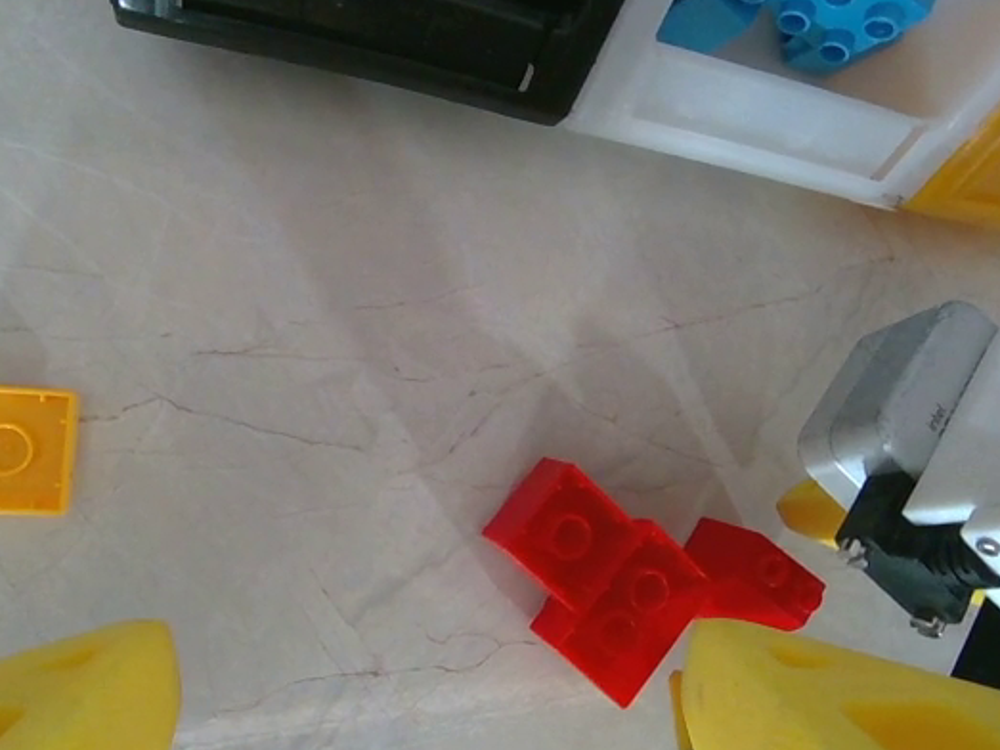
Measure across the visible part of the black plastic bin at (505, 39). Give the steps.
Real span ≈ 12.2 cm
Opposite edges: (117, 19), (614, 19)
Span in pixels = 614 - 117 = 497 px
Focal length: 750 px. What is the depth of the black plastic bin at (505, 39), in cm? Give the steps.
Depth = focal length * real span / span in pixels = 750 * 12.2 / 497 = 18.4 cm
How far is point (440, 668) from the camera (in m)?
0.230
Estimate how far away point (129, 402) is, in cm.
20.6
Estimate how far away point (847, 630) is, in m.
0.272
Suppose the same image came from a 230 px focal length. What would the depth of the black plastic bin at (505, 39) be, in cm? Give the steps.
Depth = focal length * real span / span in pixels = 230 * 12.2 / 497 = 5.6 cm
